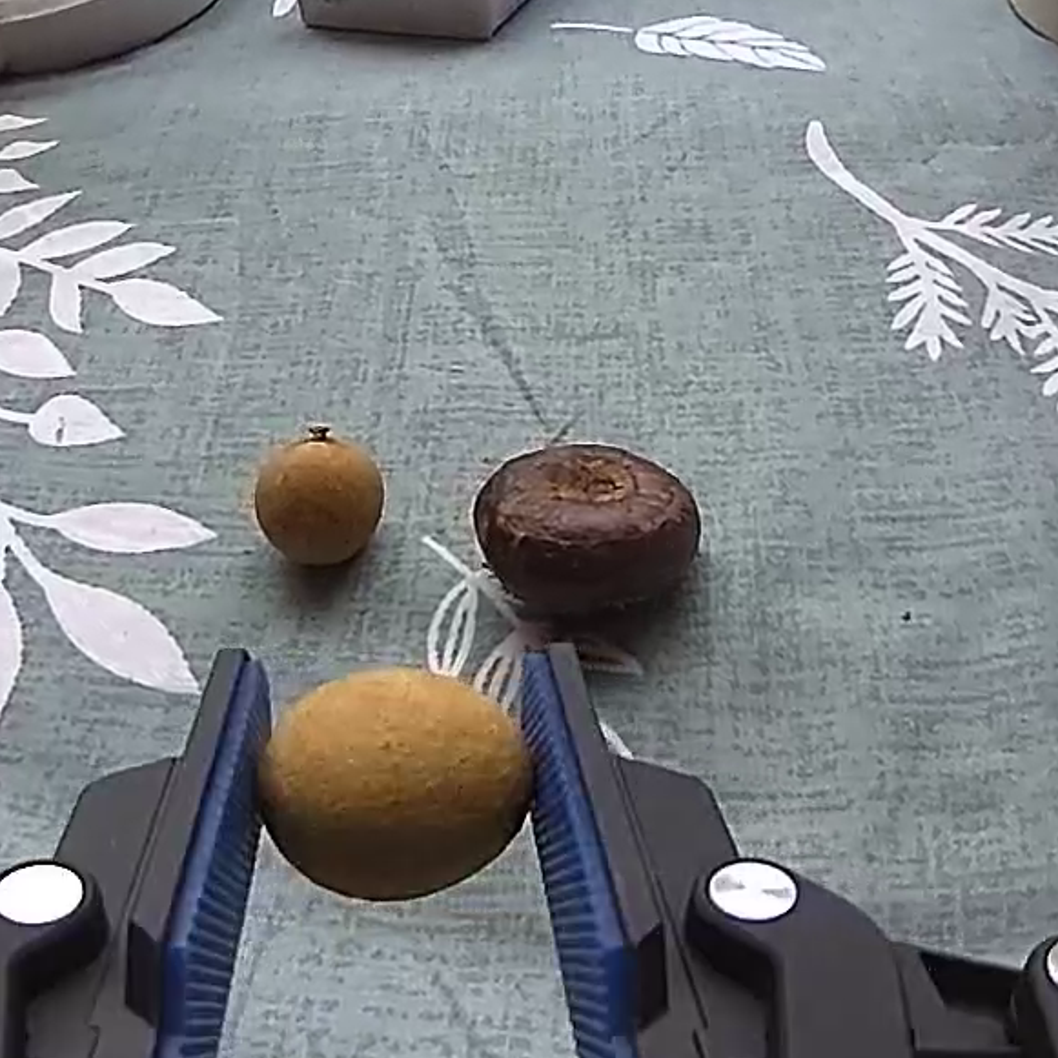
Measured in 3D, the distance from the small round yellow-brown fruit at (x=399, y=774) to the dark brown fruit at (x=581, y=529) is 0.103 m.
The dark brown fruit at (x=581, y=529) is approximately 0.042 m in width.
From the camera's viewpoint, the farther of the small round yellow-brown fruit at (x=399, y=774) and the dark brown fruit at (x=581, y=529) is the dark brown fruit.
